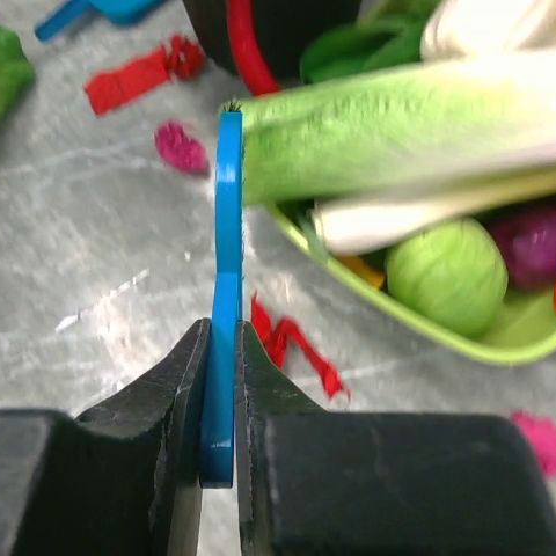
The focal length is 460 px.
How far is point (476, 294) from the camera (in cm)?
32.7
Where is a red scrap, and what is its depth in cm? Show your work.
Position in the image: (110, 89)
Opposite edges: (90, 102), (198, 49)
Apparent size = √((198 − 90)² + (102 − 49)²) = 120 px
Physical size ≈ 13.6 cm
Distance from the camera = focal length × physical size ÷ apparent size = 460 × 13.6 ÷ 120 = 52.1 cm
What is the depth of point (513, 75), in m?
0.293
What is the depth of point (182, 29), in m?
0.525
